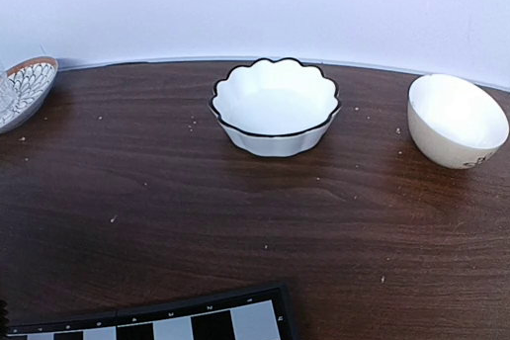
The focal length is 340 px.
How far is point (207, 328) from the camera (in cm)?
24.2
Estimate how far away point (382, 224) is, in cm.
29.8
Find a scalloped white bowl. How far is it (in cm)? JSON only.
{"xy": [275, 109], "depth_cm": 38.7}
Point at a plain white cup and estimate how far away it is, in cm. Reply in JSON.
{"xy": [457, 122], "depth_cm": 33.5}
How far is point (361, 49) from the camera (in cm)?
45.2
